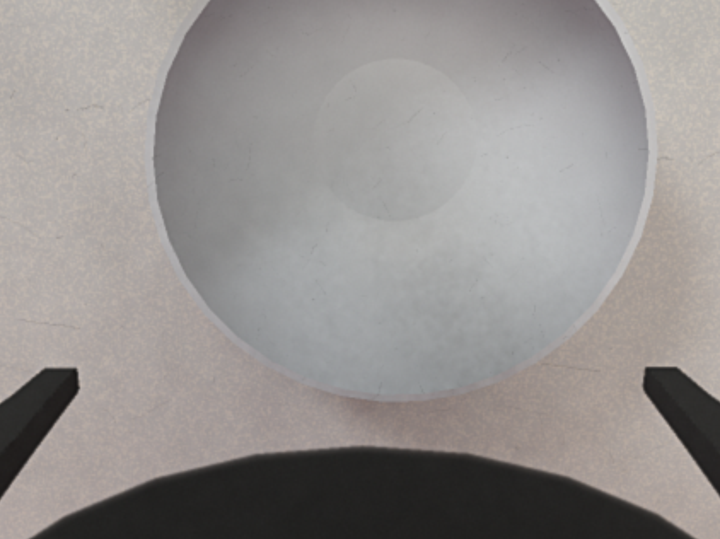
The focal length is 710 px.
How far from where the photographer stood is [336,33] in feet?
0.923

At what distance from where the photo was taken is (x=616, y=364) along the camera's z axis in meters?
0.342

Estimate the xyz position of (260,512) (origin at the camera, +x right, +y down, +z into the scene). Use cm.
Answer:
(-0.5, 1.3, 4.0)

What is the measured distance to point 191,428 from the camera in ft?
1.177

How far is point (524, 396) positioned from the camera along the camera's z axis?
0.349 metres

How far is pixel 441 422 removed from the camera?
355 millimetres

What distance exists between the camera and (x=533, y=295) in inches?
11.28

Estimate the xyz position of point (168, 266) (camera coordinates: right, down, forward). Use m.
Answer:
(-0.088, -0.001, 0.329)

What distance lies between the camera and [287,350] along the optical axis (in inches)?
10.96

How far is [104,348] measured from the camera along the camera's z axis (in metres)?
0.344

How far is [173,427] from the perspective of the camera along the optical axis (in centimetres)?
35.9

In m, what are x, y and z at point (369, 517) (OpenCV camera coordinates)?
(0.000, 0.013, 0.039)
